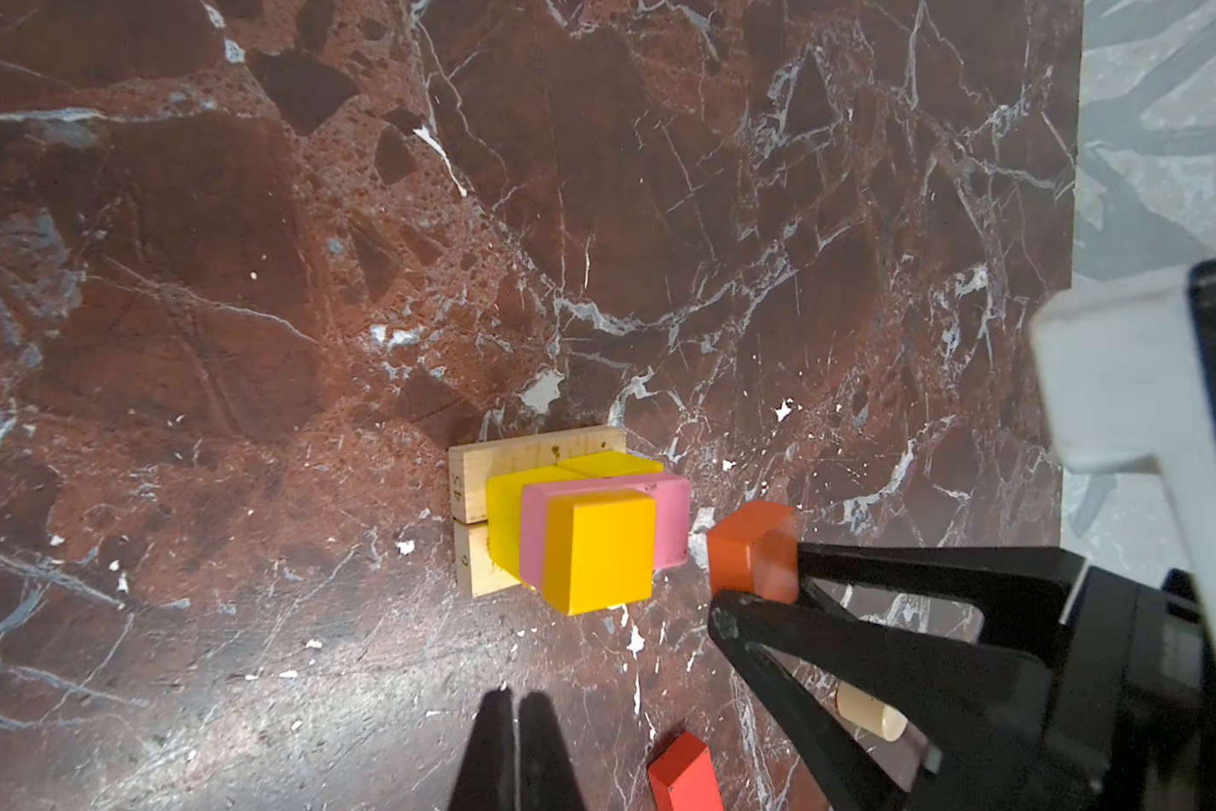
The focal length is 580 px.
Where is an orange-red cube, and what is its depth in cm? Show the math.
Position in the image: (752, 552)
Opposite edges: (751, 503), (754, 595)
Apparent size = √((754 - 751)² + (595 - 503)²) = 92 px
Real size ≈ 2.7 cm
Distance from the camera = focal length · real size / apparent size = 580 · 2.7 / 92 = 17.0 cm
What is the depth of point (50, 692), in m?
0.16
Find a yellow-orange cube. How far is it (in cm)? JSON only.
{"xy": [598, 552], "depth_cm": 16.4}
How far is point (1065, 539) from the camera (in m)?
0.58
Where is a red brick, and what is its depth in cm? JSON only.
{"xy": [691, 808], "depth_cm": 28.2}
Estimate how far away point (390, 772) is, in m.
0.22
